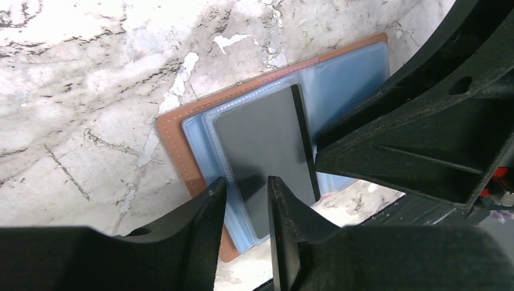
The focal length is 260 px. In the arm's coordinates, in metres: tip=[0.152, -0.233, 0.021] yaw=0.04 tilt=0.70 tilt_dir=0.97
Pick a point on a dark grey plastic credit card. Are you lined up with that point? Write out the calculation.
Dark grey plastic credit card: at (260, 145)
Going straight down, the gripper lands at: (240, 175)
Offset right in the image ≈ 0.014 m
Offset up in the image ≈ 0.016 m
Image right, in the arm's axes = (cos(yaw), sin(yaw)) = (cos(0.04), sin(0.04)) = (0.999, 0.040)
Image up, in the arm's axes = (-sin(yaw), cos(yaw)) = (-0.040, 0.999)
Move = offset right × image right + offset up × image up = 0.014 × (0.999, 0.040) + 0.016 × (-0.040, 0.999) = (0.013, 0.017) m
New position = tip + move = (0.152, -0.233) + (0.013, 0.017) = (0.165, -0.216) m
Distance to move = √(0.013² + 0.017²) = 0.021 m
Lined up (within 0.02 m)? 0.021 ≥ 0.02, so no
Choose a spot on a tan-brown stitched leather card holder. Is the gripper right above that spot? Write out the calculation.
Tan-brown stitched leather card holder: at (171, 142)
Going straight down, the gripper lands at: (240, 175)
Offset right in the image ≈ -0.037 m
Offset up in the image ≈ 0.025 m
Image right, in the arm's axes = (cos(yaw), sin(yaw)) = (cos(0.04), sin(0.04)) = (0.999, 0.040)
Image up, in the arm's axes = (-sin(yaw), cos(yaw)) = (-0.040, 0.999)
Move = offset right × image right + offset up × image up = -0.037 × (0.999, 0.040) + 0.025 × (-0.040, 0.999) = (-0.038, 0.023) m
New position = tip + move = (0.152, -0.233) + (-0.038, 0.023) = (0.114, -0.210) m
Distance to move = √((-0.038)² + 0.023²) = 0.044 m
Lined up (within 0.02 m)? 0.044 ≥ 0.02, so no
